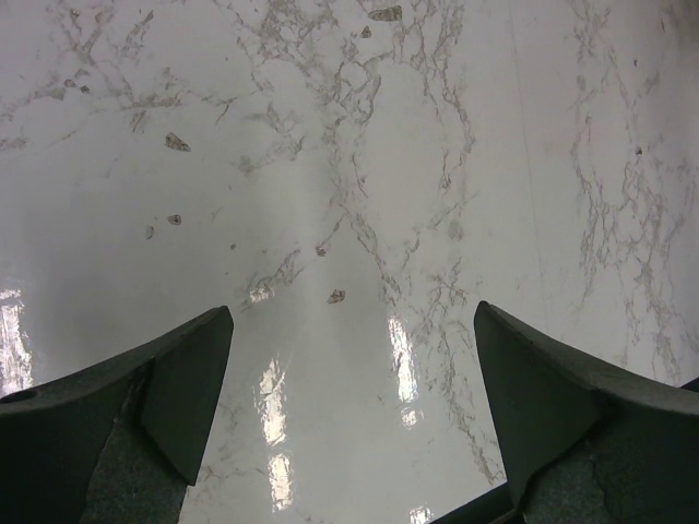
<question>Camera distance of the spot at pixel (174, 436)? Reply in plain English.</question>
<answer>Depth: 10.3 centimeters.</answer>
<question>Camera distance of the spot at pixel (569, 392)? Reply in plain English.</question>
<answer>Depth: 8.4 centimeters.</answer>
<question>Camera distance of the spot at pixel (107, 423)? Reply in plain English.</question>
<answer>Depth: 7.5 centimeters.</answer>
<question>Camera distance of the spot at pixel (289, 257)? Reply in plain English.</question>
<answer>Depth: 21.1 centimeters.</answer>
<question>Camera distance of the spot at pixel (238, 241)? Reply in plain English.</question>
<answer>Depth: 19.8 centimeters.</answer>
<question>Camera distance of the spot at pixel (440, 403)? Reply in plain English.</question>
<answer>Depth: 25.5 centimeters.</answer>
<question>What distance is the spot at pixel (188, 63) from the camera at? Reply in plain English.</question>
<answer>It's roughly 19.1 centimeters from the lens.</answer>
